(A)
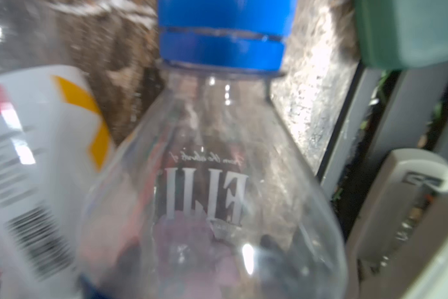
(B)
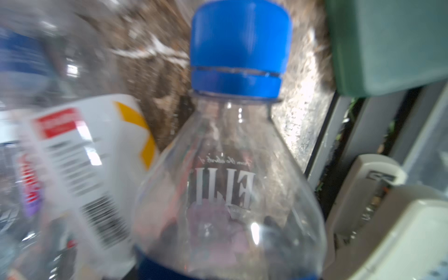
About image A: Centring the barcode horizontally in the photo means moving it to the right.
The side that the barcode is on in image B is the left.
